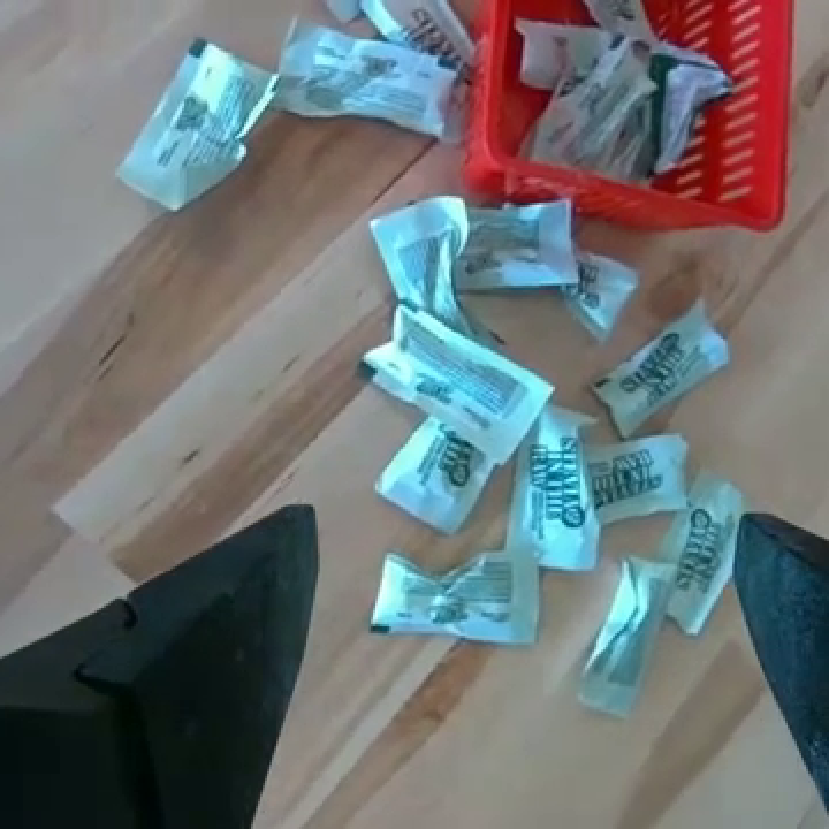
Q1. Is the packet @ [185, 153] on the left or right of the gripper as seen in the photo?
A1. left

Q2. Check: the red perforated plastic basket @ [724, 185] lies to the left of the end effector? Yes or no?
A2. No

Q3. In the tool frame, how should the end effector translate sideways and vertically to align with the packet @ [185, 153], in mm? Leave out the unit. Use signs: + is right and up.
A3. (-104, 55)

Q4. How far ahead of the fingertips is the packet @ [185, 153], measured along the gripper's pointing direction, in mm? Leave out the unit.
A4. 161

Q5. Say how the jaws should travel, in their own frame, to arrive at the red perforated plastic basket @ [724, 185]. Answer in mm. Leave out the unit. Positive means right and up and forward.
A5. (85, 43, 199)

